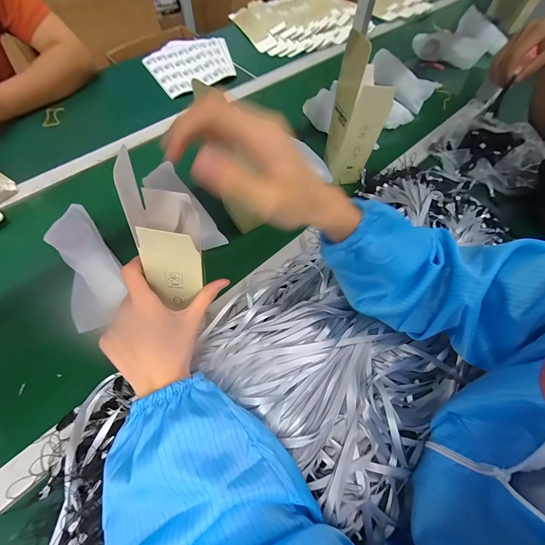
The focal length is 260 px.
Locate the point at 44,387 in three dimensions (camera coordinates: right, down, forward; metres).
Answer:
(-0.375, 0.189, 0.426)

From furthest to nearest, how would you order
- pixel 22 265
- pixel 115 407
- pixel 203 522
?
pixel 22 265
pixel 115 407
pixel 203 522

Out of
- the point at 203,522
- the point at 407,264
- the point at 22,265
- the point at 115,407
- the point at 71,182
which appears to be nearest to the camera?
the point at 203,522

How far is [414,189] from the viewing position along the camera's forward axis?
466mm

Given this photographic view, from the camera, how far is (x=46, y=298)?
47.7 cm

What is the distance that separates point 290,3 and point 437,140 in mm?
768

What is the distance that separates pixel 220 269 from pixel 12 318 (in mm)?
367

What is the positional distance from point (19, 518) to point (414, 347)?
0.503 metres

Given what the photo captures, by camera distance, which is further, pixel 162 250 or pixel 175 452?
pixel 162 250

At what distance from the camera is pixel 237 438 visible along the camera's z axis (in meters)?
0.231

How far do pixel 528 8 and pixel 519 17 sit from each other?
0.031 meters

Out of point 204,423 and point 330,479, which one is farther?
point 330,479

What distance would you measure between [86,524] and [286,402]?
0.212 metres

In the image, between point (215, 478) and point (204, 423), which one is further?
point (204, 423)

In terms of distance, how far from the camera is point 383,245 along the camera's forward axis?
0.856ft

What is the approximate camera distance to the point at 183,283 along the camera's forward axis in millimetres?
282

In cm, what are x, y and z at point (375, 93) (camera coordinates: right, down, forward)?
(15.7, -27.2, 39.4)

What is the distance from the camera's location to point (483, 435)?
27.7cm

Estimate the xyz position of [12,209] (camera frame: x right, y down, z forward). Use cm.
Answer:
(-49.0, -11.9, 48.8)

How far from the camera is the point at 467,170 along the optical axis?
57.4 cm

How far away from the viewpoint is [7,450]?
1.169 feet

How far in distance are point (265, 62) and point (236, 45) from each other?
171mm

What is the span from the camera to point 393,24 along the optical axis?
1027mm
